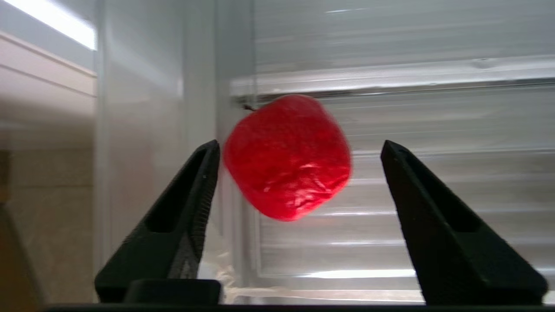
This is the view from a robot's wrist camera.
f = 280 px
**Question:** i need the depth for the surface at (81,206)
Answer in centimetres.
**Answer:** About 110.1 cm.

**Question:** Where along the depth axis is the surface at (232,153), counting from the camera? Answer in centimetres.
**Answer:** About 15.6 cm.

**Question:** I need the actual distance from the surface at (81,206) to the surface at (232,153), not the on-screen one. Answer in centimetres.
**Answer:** About 122.8 cm.

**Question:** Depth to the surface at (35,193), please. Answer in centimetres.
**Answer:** About 111.3 cm.

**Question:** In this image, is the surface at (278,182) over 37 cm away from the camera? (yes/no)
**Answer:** No.

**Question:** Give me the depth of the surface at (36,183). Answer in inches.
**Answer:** About 43.8 in.

